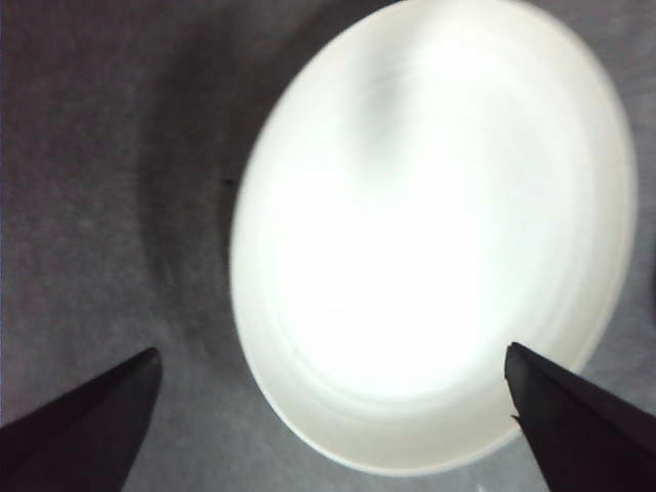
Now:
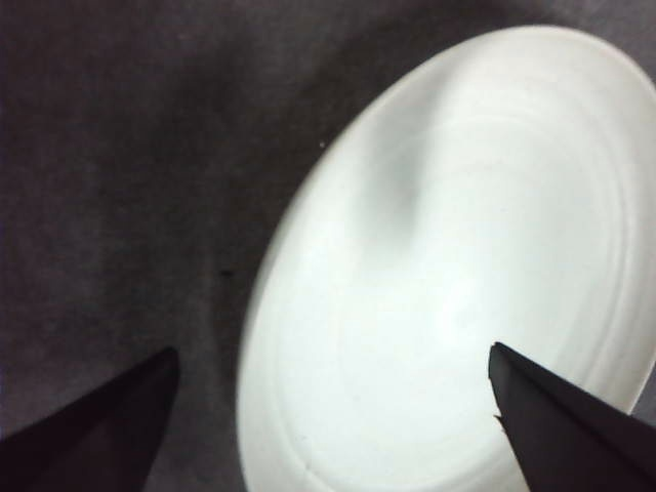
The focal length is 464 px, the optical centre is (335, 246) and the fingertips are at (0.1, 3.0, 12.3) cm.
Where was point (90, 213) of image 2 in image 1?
[129, 123]
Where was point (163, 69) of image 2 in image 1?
[183, 22]
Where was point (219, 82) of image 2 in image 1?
[223, 34]
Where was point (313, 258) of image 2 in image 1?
[296, 172]
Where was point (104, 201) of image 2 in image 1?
[140, 114]
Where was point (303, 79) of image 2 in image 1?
[288, 33]
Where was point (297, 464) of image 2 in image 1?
[286, 346]
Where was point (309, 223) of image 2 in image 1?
[289, 138]
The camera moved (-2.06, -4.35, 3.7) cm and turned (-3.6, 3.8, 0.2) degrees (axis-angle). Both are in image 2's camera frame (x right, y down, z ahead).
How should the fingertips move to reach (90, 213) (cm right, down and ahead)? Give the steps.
In image 1: (129, 123)
Lens distortion: small
Without the rotation = (129, 123) rotated by (3.6, -3.8, -0.2) degrees = (86, 87)
Parallax in y = 87 - 213 = -126 px
Pixels from centre = 87 - 246 = -159 px
Depth = (focal length · move down - pixels from centre · move ahead) / parallax = (464 · (-4.35) - (-159) · 3.7) / (-126) = (-2018.4 - (-588.3)) / (-126) = -1430.1 / (-126) = 11.3 cm
Right of the camera = (x - centre x) · depth / focal length = (90 - 335) · 11.3 / 464 = -6.0 cm
Down from the camera = (y - centre y) · depth / focal length = (213 - 246) · 11.3 / 464 = -0.8 cm
Offset = (right, down, depth) - fingertips = (-6.0, -0.8, 11.3) - (0.1, 3.0, 12.3) = (-6.1, -3.8, -1.0) cm
Would closing now pinch that exact spot? no
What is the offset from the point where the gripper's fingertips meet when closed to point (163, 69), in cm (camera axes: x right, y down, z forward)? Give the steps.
In image 1: (183, 22)
Lens distortion: small
Without the rotation = (183, 22) rotated by (3.6, -3.8, -0.2) degrees = (141, -21)
Parallax in y = -21 - 69 = -90 px
Pixels from centre = -21 - 246 = -267 px
Depth = (focal length · move down - pixels from centre · move ahead) / parallax = (464 · (-4.35) - (-267) · 3.7) / (-90) = (-2018.4 - (-987.9)) / (-90) = -1030.5 / (-90) = 11.4 cm
Right of the camera = (x - centre x) · depth / focal length = (163 - 335) · 11.4 / 464 = -4.2 cm
Down from the camera = (y - centre y) · depth / focal length = (69 - 246) · 11.4 / 464 = -4.3 cm
Offset = (right, down, depth) - fingertips = (-4.2, -4.3, 11.4) - (0.1, 3.0, 12.3) = (-4.3, -7.3, -0.9) cm
Would closing now pinch that exact spot? no
